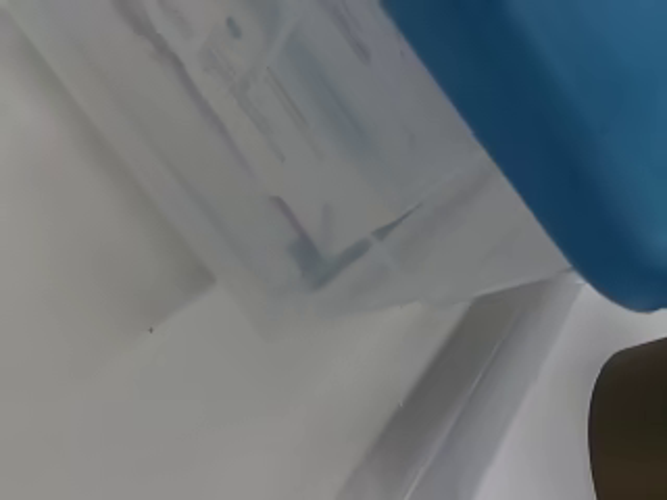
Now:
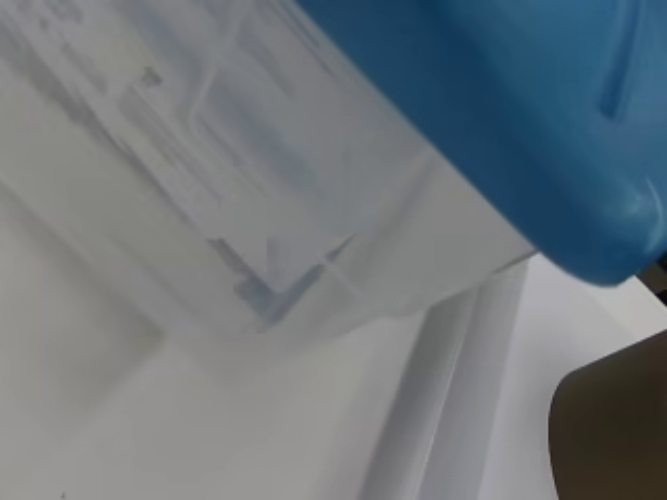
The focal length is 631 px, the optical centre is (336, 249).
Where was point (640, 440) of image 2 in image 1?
out of view
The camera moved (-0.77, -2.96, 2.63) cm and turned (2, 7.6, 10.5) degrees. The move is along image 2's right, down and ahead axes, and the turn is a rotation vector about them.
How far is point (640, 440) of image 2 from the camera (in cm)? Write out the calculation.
Match in image 1: out of view, so can't triangulate
Depth by eye ≈ 31.5 cm
